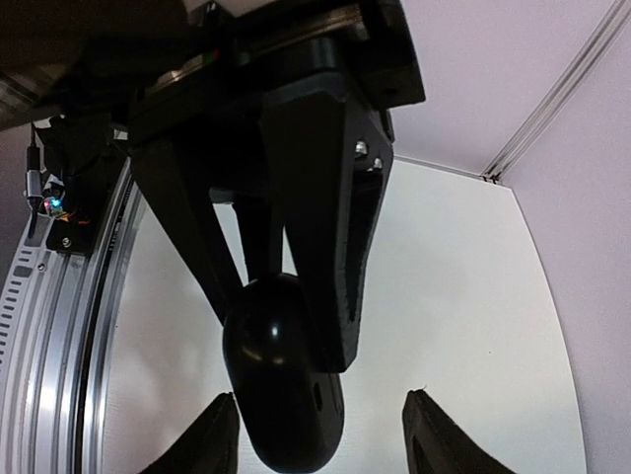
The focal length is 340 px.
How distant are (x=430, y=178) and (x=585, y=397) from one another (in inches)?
19.66

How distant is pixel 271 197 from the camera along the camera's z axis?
133 mm

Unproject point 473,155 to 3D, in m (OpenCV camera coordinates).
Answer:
(0.351, -0.180, 0.683)

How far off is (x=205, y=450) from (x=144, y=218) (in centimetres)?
39.4

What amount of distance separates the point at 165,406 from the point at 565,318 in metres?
0.644

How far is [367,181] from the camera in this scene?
11.4 cm

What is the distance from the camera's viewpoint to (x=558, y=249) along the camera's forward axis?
1.731 feet

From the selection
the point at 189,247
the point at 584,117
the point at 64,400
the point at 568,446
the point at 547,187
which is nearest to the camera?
the point at 189,247

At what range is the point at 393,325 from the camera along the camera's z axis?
41.4 cm

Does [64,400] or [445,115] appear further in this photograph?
[445,115]

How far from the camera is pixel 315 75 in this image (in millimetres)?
68

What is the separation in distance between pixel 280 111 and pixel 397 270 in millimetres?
416

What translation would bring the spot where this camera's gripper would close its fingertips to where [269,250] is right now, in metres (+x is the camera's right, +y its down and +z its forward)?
(-0.019, -0.047, 0.032)

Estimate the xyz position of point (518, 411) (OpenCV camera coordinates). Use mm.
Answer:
(293, 255, 384)

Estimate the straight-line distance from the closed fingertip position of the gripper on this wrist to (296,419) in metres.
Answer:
0.016

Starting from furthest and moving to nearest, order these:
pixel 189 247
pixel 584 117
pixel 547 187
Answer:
pixel 547 187
pixel 584 117
pixel 189 247

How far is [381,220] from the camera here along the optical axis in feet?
1.648

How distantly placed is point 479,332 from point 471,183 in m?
0.319

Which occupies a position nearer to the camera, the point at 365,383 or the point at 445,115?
the point at 365,383

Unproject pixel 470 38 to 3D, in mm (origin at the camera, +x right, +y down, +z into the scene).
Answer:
(253, -326, 448)

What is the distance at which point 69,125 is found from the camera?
26.9 cm

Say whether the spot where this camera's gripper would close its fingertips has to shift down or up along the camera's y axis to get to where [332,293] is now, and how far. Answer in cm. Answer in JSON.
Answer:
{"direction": "up", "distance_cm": 3.8}

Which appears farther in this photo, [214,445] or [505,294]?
[505,294]

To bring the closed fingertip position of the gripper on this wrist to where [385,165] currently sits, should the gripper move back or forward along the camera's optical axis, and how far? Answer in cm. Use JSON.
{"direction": "forward", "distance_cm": 2.1}

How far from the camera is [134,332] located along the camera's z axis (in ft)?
1.061

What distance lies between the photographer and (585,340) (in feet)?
1.430

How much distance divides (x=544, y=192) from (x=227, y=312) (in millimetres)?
692
